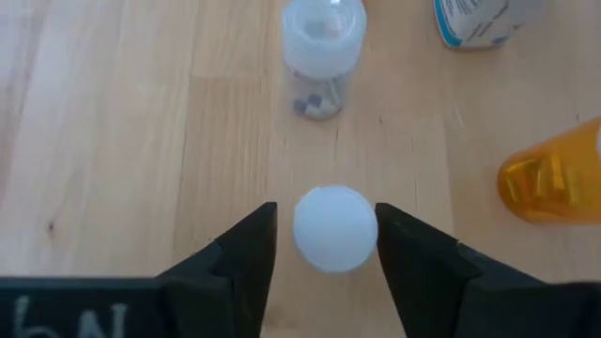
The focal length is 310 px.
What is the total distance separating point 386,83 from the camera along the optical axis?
0.557 feet

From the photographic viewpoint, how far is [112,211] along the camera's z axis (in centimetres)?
15.6

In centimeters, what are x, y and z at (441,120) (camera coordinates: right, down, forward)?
(7.7, -2.6, 16.4)

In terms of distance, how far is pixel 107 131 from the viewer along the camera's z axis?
167mm

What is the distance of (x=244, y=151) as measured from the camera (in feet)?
0.53

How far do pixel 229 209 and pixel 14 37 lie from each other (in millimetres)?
172

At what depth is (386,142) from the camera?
0.16 m

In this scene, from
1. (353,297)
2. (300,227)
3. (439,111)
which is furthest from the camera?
(439,111)

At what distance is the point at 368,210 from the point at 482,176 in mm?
97

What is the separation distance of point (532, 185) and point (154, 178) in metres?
0.18

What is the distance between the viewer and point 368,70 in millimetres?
172

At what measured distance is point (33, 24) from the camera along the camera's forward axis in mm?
185

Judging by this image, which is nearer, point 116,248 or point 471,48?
point 116,248

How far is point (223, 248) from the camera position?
0.07 meters

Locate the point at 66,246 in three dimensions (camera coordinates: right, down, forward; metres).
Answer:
(-0.117, 0.039, 0.152)

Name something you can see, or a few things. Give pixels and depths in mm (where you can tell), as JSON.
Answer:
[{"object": "clear bottle", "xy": [323, 47]}, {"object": "white bottle", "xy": [479, 23], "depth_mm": 152}]

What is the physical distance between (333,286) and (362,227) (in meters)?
0.07

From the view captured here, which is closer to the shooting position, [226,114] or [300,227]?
[300,227]
